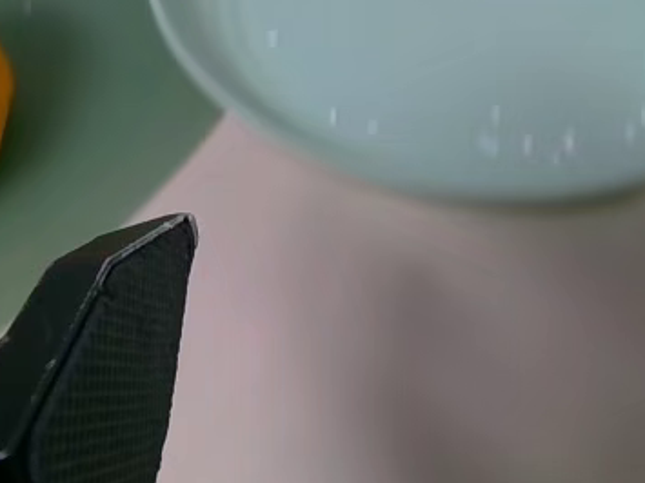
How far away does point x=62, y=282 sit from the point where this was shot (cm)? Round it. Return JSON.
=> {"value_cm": 7}
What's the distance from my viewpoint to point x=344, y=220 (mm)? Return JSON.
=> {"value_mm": 183}
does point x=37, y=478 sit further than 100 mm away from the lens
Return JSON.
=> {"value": false}
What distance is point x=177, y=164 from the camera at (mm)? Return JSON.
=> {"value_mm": 197}
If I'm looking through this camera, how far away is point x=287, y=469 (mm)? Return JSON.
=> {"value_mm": 151}
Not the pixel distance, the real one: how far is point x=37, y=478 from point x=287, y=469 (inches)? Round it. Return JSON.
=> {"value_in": 4}
